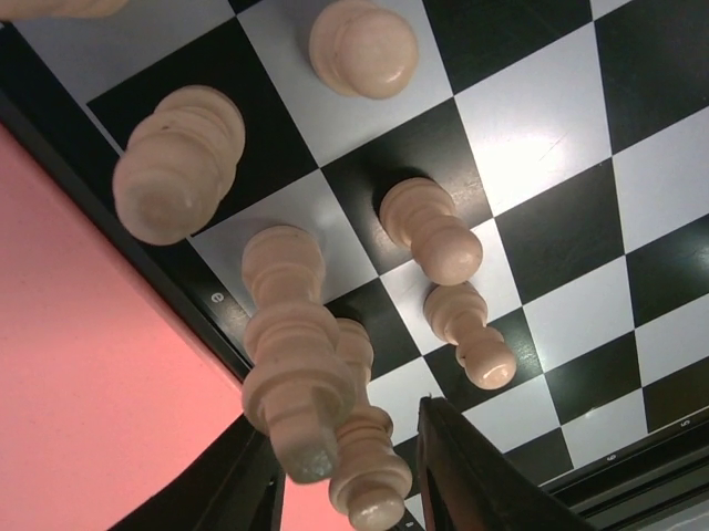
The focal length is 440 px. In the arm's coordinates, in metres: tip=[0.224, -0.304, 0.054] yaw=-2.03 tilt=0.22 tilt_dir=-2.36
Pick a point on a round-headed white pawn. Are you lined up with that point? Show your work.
Round-headed white pawn: pixel (454, 309)
Where the gripper would land: (353, 423)
Gap right in the picture ≈ 0.029 m
Gap up in the picture ≈ 0.016 m
Picture right, in the arm's axes = (cos(yaw), sin(yaw)) = (cos(-2.03), sin(-2.03)) = (-0.443, -0.896)
Picture up, in the arm's axes = (-sin(yaw), cos(yaw)) = (0.896, -0.443)
Move = gap right × picture right + gap up × picture up = 0.029 × (-0.443, -0.896) + 0.016 × (0.896, -0.443) = (0.001, -0.033) m
New position = tip + move = (0.224, -0.304) + (0.001, -0.033) = (0.225, -0.337) m
Distance to move = √(0.001² + (-0.033)²) = 0.033 m
Lined up (within 0.02 m)? 0.033 ≥ 0.02, so no
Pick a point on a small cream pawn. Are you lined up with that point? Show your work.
Small cream pawn: pixel (419, 218)
Where the gripper would land: (353, 423)
Gap right in the picture ≈ 0.015 m
Gap up in the picture ≈ 0.043 m
Picture right, in the arm's axes = (cos(yaw), sin(yaw)) = (cos(-2.03), sin(-2.03)) = (-0.443, -0.896)
Picture up, in the arm's axes = (-sin(yaw), cos(yaw)) = (0.896, -0.443)
Move = gap right × picture right + gap up × picture up = 0.015 × (-0.443, -0.896) + 0.043 × (0.896, -0.443) = (0.032, -0.032) m
New position = tip + move = (0.224, -0.304) + (0.032, -0.032) = (0.256, -0.336) m
Distance to move = √(0.032² + (-0.032)²) = 0.045 m
Lined up (within 0.02 m)? 0.045 ≥ 0.02, so no
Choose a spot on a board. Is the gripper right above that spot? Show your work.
Board: pixel (557, 115)
Where the gripper would land: (353, 423)
Gap right in the picture ≈ 0.052 m
Gap up in the picture ≈ 0.060 m
Picture right, in the arm's axes = (cos(yaw), sin(yaw)) = (cos(-2.03), sin(-2.03)) = (-0.443, -0.896)
Picture up, in the arm's axes = (-sin(yaw), cos(yaw)) = (0.896, -0.443)
Move = gap right × picture right + gap up × picture up = 0.052 × (-0.443, -0.896) + 0.060 × (0.896, -0.443) = (0.031, -0.073) m
New position = tip + move = (0.224, -0.304) + (0.031, -0.073) = (0.255, -0.377) m
Distance to move = √(0.031² + (-0.073)²) = 0.079 m
Lined up (within 0.02 m)? 0.079 ≥ 0.02, so no
